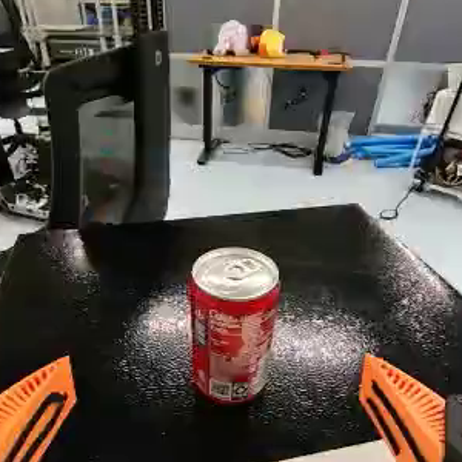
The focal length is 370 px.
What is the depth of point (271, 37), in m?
2.400
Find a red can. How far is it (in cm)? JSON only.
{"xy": [234, 285], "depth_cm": 22.0}
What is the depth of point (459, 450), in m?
0.115
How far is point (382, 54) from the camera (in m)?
2.652
